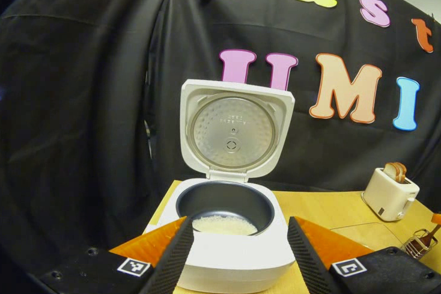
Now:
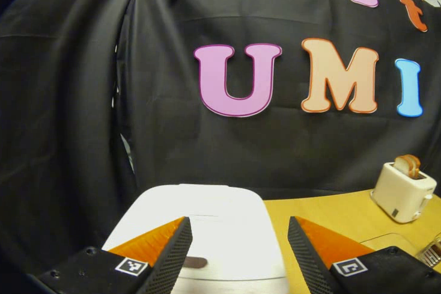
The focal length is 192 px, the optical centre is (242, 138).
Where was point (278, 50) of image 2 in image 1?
[295, 61]
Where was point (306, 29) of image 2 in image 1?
[321, 44]
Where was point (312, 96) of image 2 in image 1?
[319, 104]
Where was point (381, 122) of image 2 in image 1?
[378, 132]
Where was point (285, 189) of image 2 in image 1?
[286, 183]
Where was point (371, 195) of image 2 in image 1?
[361, 195]
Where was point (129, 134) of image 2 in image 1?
[152, 122]
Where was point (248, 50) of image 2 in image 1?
[268, 58]
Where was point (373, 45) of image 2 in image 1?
[379, 63]
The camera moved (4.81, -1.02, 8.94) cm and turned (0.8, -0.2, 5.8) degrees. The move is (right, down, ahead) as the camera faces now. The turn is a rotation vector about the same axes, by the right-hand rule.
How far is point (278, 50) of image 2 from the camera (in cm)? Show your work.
Match in image 1: (295, 61)
Lens distortion: too large to triangulate
Depth by eye: about 56.1 cm
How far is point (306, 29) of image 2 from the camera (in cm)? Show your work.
Match in image 1: (321, 44)
Lens distortion: too large to triangulate
Depth by eye: about 53.9 cm
